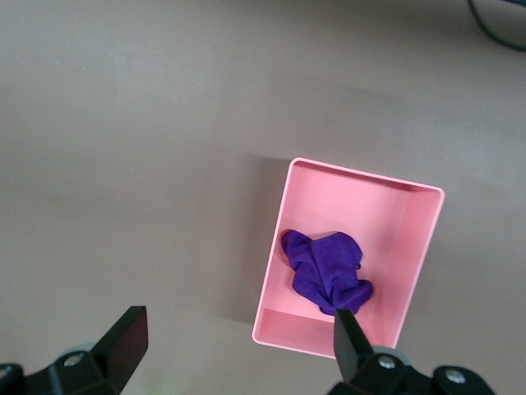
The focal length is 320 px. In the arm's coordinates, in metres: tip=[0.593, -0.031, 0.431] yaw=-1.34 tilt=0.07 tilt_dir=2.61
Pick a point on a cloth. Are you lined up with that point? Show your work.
Cloth: at (325, 262)
Spot straight below the gripper: (267, 192)
Error right in the picture ≈ 0.103 m
Error up in the picture ≈ -0.121 m
Picture right, in the arm's axes = (cos(yaw), sin(yaw)) = (cos(-1.34), sin(-1.34)) = (0.229, -0.973)
Picture up, in the arm's axes = (-sin(yaw), cos(yaw)) = (0.973, 0.229)
Move = error right · picture right + error up · picture up = 0.103 · (0.229, -0.973) + (-0.121) · (0.973, 0.229) = (-0.094, -0.128) m
Target = tip + move = (0.593, -0.031) + (-0.094, -0.128) = (0.499, -0.159) m
Length of the move = √((-0.094)² + (-0.128)²) = 0.159 m
Lined up (within 0.02 m)? 0.159 ≥ 0.02, so no
